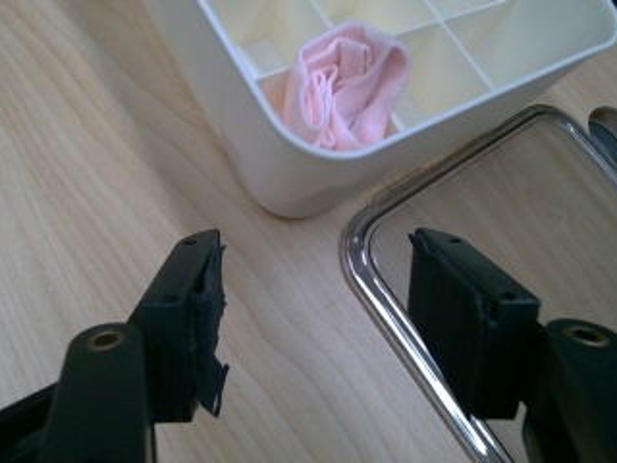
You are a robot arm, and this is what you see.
Estimate how far from the lens point (261,247) is. Report lengths in inches. A rough figure will do. Reply in plain English. Point (261,247) is at a depth of 8 inches.
Estimate how far from the lens point (174,155) is. Report lengths in inches. A rough figure will do. Reply in plain English. Point (174,155) is at a depth of 8 inches.
Estimate how far from the lens point (417,342) is. Report lengths in inches. A rough figure will do. Reply in plain English. Point (417,342) is at a depth of 8 inches.
Estimate how far from the lens point (324,27) is. Report lengths in inches. A rough figure will do. Reply in plain English. Point (324,27) is at a depth of 8 inches.
Estimate how far from the lens point (442,27) is. Report lengths in inches. A rough figure will do. Reply in plain English. Point (442,27) is at a depth of 9 inches.
Estimate how far from the lens point (301,417) is. Report lengths in inches. A rough figure will do. Reply in plain English. Point (301,417) is at a depth of 7 inches.
Kindly provide the distance between point (174,155) and point (301,417). Report lengths in inches. A rough figure will do. Reply in plain English. Point (174,155) and point (301,417) sit about 6 inches from each other.
